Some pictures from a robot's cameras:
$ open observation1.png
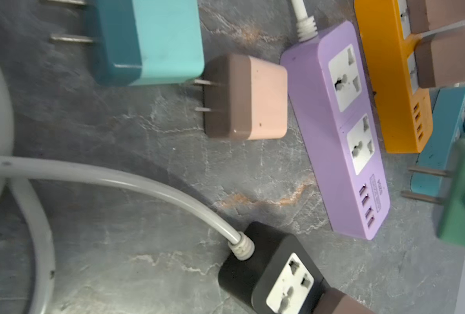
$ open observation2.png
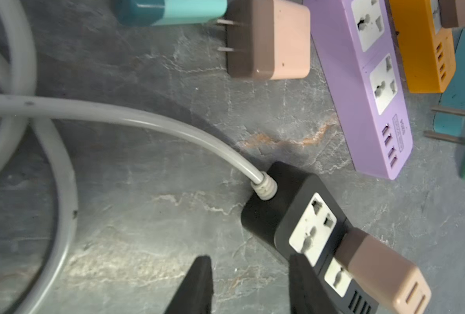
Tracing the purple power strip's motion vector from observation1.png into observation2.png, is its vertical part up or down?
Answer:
up
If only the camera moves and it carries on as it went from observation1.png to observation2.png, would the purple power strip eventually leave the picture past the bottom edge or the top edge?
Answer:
the top edge
